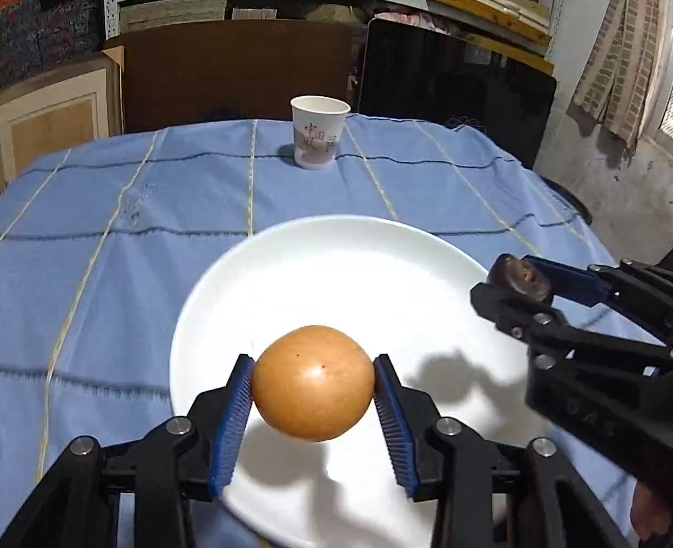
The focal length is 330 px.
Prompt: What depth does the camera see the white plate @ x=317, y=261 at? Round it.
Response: 27 cm

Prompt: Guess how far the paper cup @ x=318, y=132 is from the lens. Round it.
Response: 37 cm

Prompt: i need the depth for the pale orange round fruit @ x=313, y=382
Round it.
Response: 10 cm

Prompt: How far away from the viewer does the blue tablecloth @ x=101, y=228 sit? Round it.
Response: 28 cm

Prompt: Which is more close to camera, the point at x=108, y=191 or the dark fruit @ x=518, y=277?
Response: the dark fruit @ x=518, y=277

